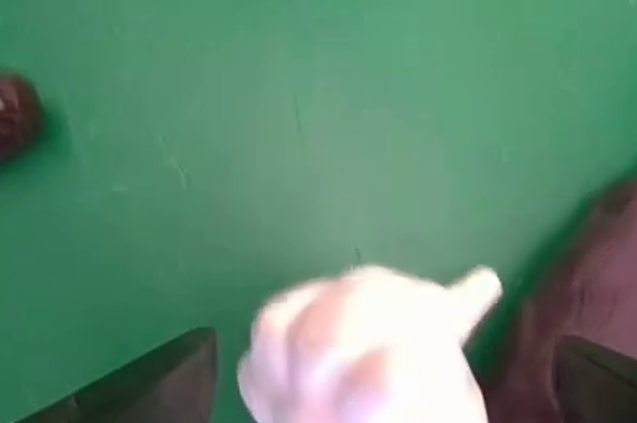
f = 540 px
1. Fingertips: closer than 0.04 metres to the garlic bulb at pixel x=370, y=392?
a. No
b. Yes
b.
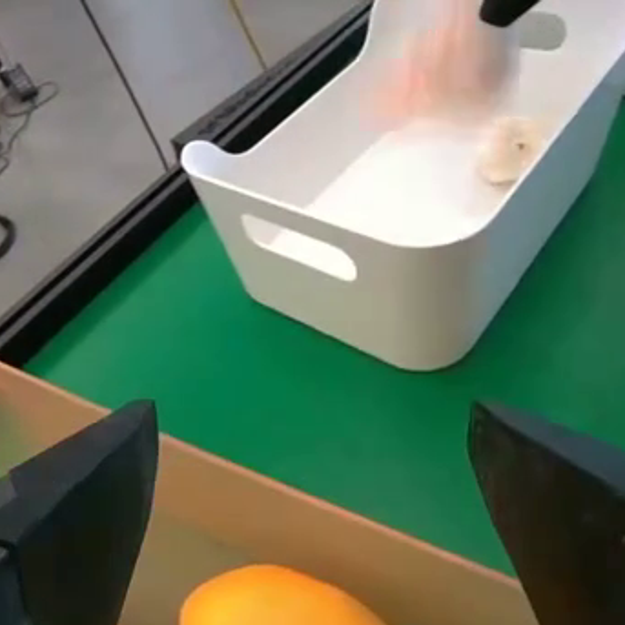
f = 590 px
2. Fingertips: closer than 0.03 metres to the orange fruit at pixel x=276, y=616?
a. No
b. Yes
a.
